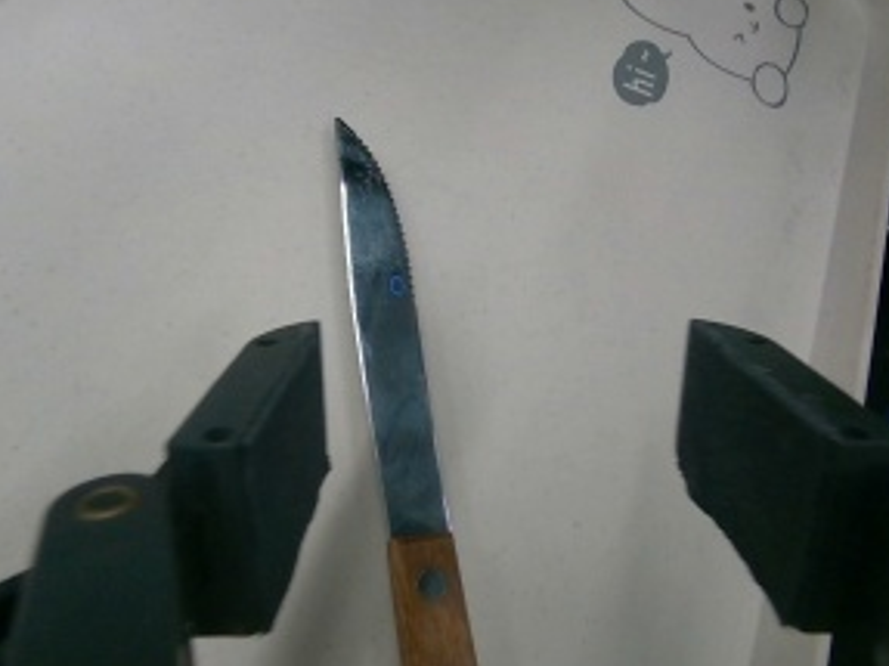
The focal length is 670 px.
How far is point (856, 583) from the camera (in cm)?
7.4
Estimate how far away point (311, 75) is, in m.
0.186
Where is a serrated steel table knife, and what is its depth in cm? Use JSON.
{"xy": [435, 645], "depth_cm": 12.6}
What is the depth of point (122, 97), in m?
0.169
